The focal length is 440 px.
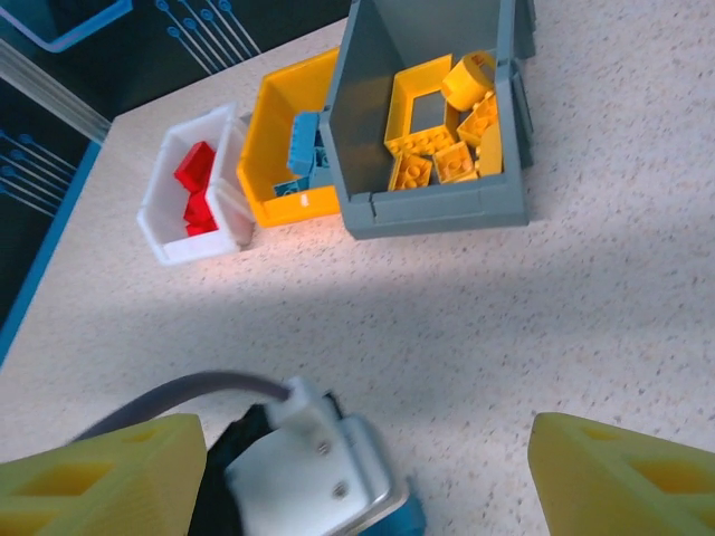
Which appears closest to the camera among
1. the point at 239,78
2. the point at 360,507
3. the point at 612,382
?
the point at 360,507

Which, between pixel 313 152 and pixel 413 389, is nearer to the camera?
pixel 413 389

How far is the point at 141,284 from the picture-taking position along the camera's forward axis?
0.583 m

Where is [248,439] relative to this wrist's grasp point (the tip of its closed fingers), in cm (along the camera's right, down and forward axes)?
(-6.0, 5.3, 13.6)

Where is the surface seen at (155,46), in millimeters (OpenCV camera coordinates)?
(-339, -378, 723)

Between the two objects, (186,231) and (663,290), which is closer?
(663,290)

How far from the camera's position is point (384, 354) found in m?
0.372

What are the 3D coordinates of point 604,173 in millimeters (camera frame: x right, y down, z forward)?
(199, -80, 351)

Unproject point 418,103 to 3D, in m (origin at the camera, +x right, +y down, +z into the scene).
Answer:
(0.065, -0.185, 0.476)

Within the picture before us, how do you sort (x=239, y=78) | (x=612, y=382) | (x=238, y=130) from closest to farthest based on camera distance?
(x=612, y=382) < (x=238, y=130) < (x=239, y=78)

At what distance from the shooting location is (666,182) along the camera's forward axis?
1.068 feet

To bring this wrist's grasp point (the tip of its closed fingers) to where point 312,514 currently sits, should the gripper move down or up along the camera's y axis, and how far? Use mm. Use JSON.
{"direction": "down", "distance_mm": 67}

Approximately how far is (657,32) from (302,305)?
1.338 ft

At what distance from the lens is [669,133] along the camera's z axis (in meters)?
0.340

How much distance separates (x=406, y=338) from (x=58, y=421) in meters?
0.466

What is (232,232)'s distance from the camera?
47.9cm

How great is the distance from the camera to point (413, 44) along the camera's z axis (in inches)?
18.60

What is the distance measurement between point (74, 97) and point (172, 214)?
1.747 feet

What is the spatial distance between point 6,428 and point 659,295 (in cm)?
76.7

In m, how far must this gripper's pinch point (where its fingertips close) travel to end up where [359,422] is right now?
0.109

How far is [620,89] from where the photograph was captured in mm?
376

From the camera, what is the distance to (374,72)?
433 millimetres

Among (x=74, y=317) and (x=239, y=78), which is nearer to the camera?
(x=74, y=317)

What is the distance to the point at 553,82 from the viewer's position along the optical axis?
41.3 centimetres

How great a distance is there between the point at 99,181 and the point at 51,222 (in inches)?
5.53

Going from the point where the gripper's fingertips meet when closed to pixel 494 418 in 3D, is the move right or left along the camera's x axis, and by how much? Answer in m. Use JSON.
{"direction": "right", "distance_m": 0.095}

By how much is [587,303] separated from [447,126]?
0.200m
